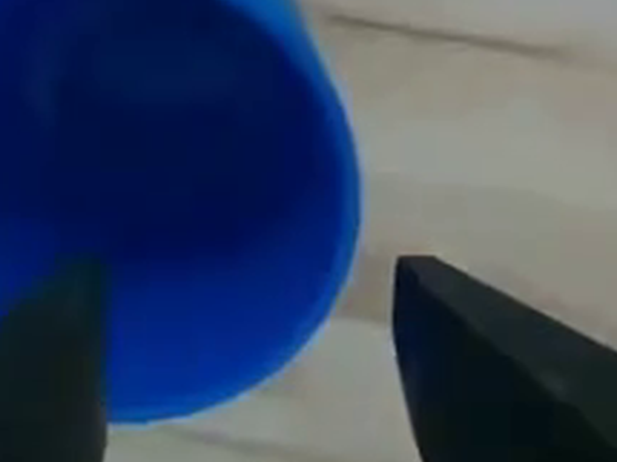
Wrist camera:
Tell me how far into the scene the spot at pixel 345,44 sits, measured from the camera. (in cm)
It's roughly 23.8 cm from the lens.
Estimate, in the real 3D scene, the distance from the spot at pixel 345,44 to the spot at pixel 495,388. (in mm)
It's about 163 mm.
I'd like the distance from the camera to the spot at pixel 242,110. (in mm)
That's 232 mm.
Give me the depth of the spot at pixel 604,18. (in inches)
Maybe 9.4 in.
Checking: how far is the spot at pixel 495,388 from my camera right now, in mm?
Roughly 87 mm from the viewpoint.
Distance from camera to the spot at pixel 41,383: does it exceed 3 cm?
Yes
